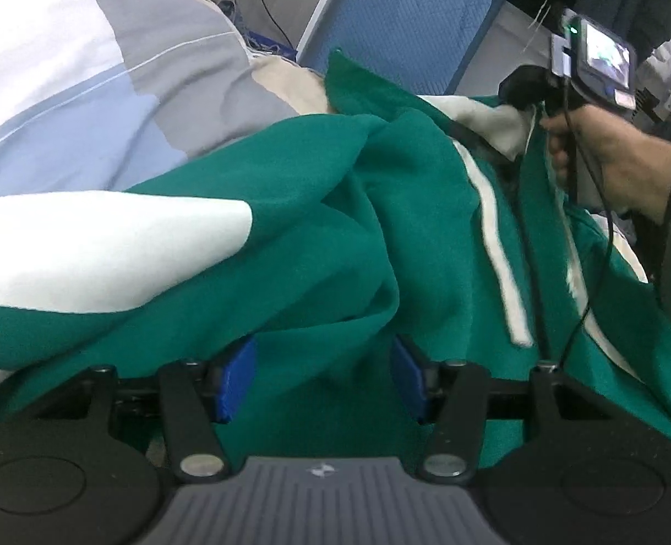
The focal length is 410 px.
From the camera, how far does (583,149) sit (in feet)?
0.894

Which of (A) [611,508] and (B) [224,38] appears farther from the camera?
(B) [224,38]

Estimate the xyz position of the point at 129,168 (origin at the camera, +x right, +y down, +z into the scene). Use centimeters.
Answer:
(-13.4, -6.7, 24.0)

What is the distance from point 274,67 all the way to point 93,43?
0.878ft

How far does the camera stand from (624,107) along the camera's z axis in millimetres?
261

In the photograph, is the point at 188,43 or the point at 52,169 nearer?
the point at 52,169

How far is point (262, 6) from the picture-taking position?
3.264ft

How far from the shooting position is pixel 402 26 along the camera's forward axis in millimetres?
975

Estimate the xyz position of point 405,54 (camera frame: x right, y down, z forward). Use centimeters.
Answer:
(19.3, -59.2, 100.9)

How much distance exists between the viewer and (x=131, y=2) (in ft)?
0.918

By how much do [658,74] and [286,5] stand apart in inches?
53.41

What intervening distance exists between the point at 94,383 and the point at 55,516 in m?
0.047

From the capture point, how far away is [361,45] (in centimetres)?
100.9

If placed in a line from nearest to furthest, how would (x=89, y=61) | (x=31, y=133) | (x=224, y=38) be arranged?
(x=31, y=133)
(x=89, y=61)
(x=224, y=38)

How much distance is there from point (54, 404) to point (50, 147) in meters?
0.199

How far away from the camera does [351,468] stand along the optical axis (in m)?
0.062

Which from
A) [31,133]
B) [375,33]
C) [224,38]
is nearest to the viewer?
[31,133]

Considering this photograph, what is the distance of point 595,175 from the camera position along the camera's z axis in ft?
0.885

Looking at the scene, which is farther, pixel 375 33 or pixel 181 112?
pixel 375 33

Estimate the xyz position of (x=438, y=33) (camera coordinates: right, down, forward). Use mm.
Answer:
(285, -649, 977)

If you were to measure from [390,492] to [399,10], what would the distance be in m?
1.178

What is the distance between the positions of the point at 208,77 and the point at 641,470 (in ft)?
1.286

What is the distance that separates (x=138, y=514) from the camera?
0.154 feet
